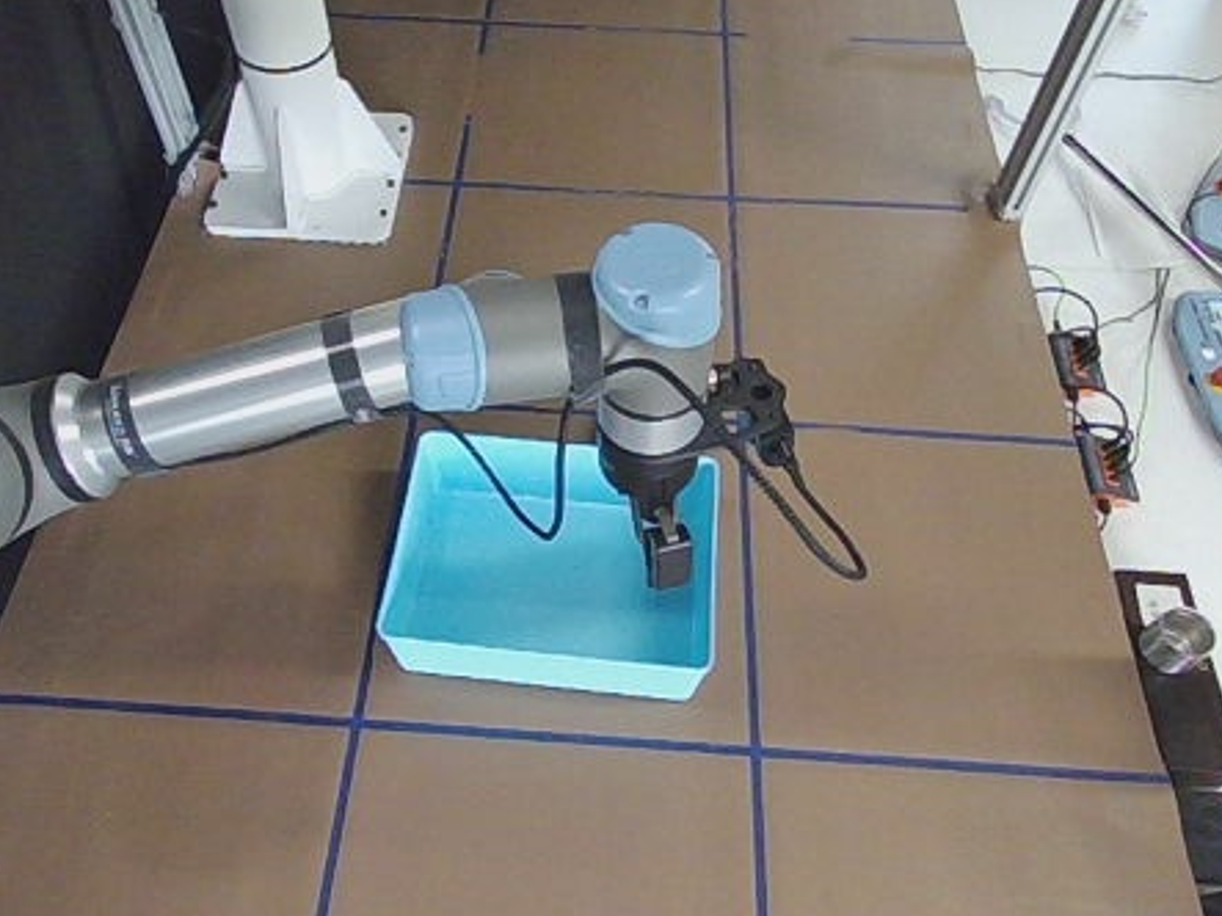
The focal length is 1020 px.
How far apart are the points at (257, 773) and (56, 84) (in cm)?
89.3
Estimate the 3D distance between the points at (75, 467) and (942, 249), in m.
1.15
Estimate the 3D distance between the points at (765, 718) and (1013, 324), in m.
0.65
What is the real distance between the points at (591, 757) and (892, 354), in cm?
65.1
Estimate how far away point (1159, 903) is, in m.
0.93
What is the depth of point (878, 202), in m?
1.46
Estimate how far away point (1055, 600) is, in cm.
110.0
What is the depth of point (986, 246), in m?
1.41
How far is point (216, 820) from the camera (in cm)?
97.0
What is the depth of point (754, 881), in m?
0.94
